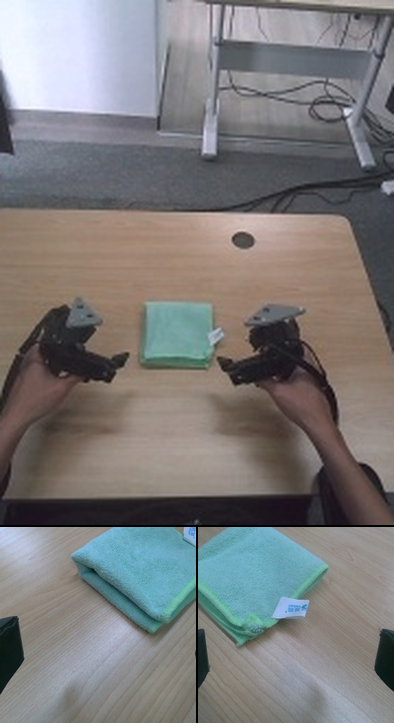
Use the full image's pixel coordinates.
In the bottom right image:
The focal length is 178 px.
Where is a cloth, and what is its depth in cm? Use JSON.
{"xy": [245, 580], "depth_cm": 17.6}
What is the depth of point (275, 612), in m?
0.165
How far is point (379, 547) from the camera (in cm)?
23.9
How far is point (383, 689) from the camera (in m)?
0.152
